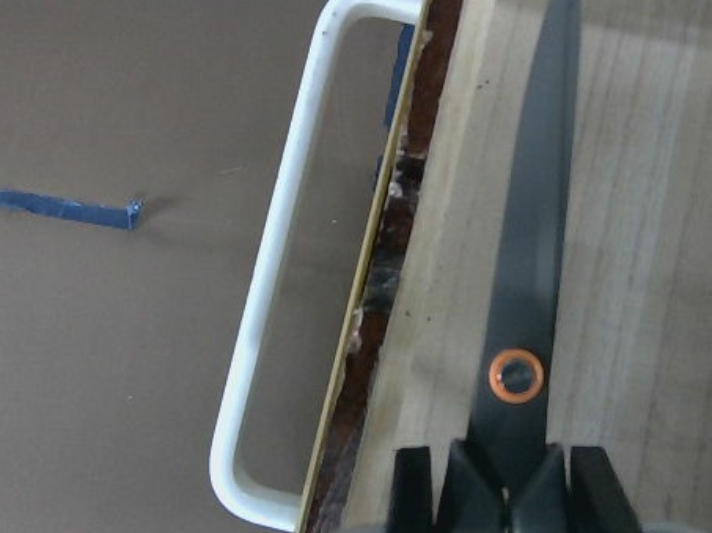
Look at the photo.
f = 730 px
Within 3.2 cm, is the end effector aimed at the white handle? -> nope
